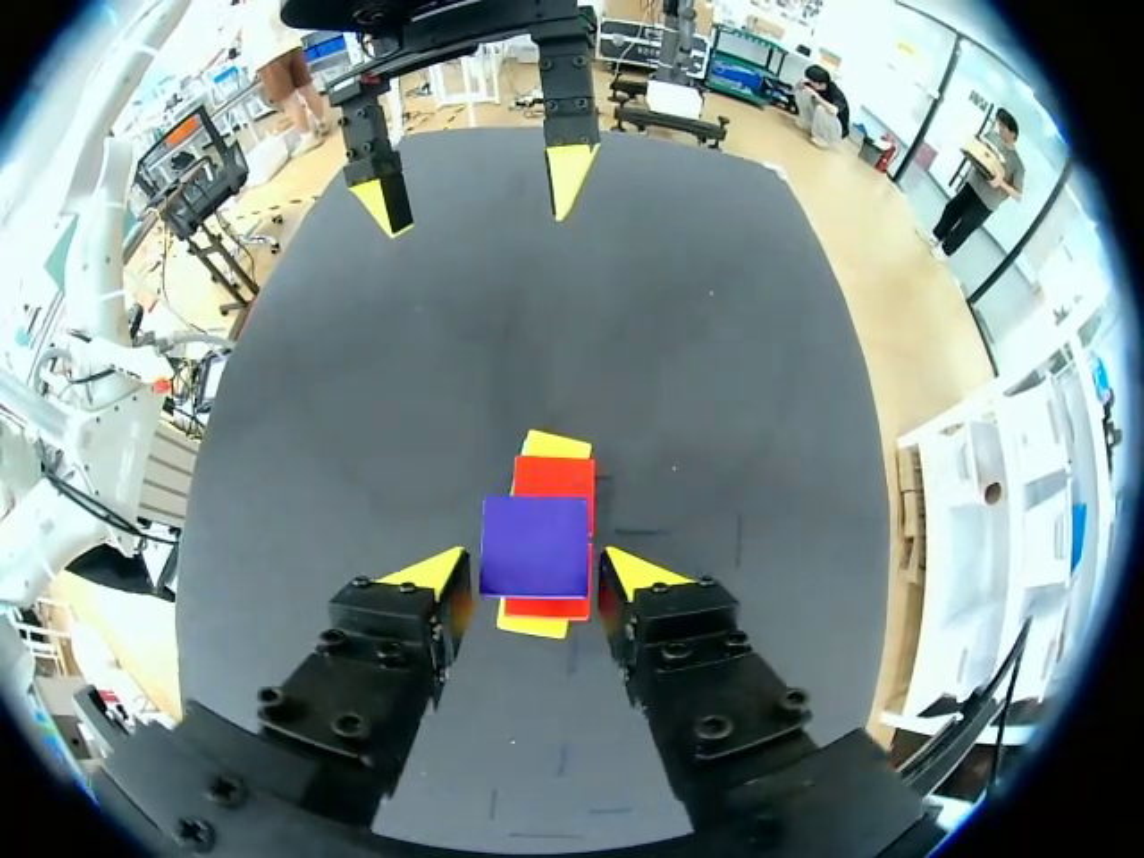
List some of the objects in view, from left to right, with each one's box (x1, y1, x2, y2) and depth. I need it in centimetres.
yellow block: [350, 181, 413, 238]; 15.9 cm
yellow block: [497, 599, 568, 640]; 14.6 cm
red block: [506, 545, 593, 622]; 13.4 cm
red block: [513, 456, 595, 536]; 14.1 cm
yellow block: [522, 431, 592, 459]; 17.7 cm
yellow block: [545, 145, 599, 222]; 13.4 cm

